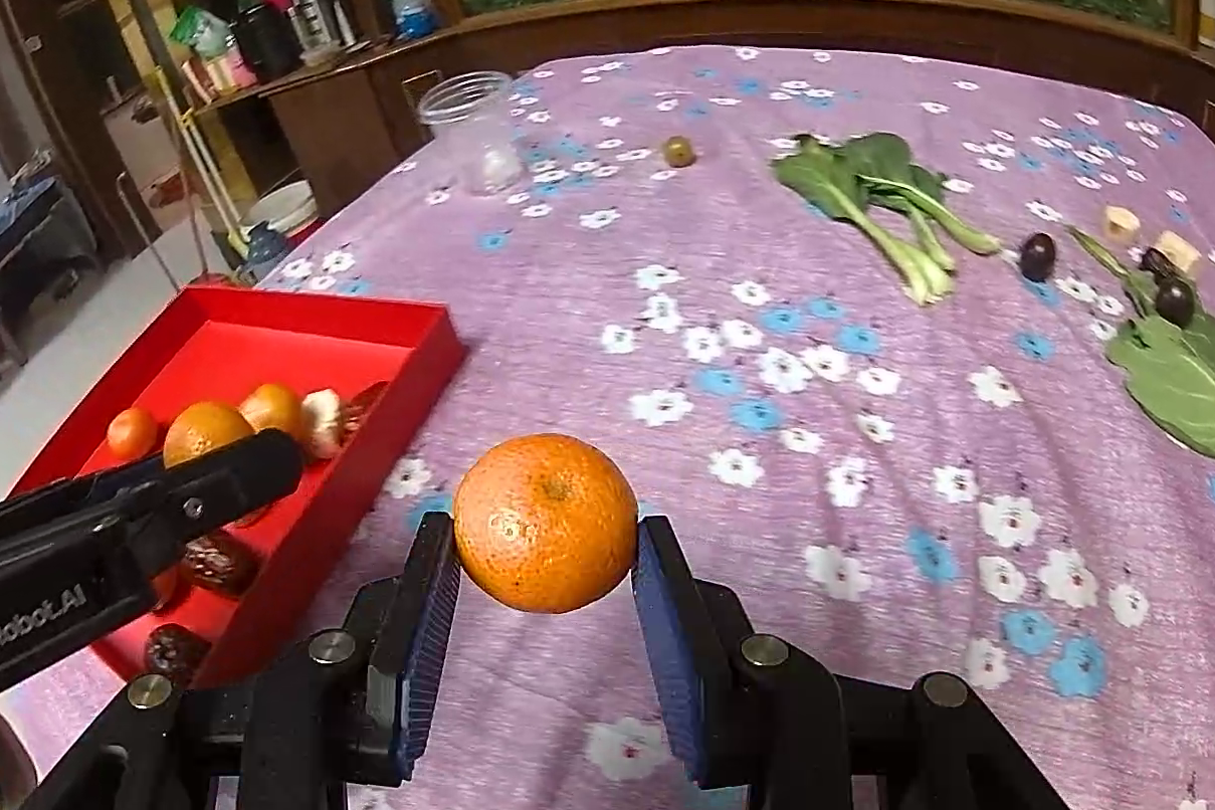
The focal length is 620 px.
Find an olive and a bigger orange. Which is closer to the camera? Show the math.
Olive: pixel (1037, 259), depth ≈ 25.7 cm
Bigger orange: pixel (546, 513), depth ≈ 10.9 cm
Compare the depths: 10.9 < 25.7
Answer: bigger orange
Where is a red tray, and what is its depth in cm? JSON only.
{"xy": [222, 345], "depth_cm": 39.2}
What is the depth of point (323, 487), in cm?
24.1
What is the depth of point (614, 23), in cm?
123.6
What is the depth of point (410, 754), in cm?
6.8
